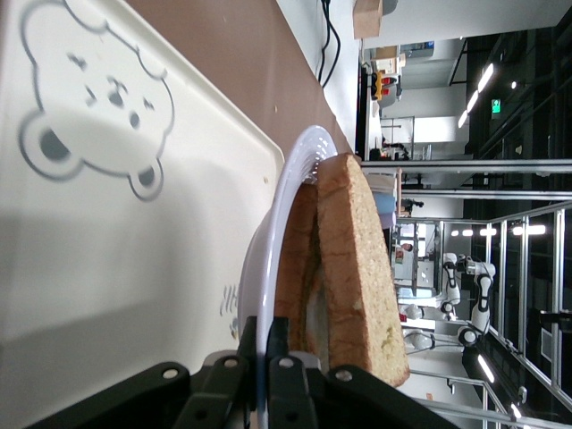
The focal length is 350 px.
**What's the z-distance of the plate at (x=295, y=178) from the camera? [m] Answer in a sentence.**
Its depth is about 0.182 meters.

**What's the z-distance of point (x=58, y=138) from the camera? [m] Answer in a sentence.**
Its depth is about 0.178 meters.

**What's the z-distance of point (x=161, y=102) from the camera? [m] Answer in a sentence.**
Its depth is about 0.254 meters.

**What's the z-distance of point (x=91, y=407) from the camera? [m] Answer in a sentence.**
Its depth is about 0.094 meters.

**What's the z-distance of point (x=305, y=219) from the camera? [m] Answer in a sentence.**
Its depth is about 0.201 meters.

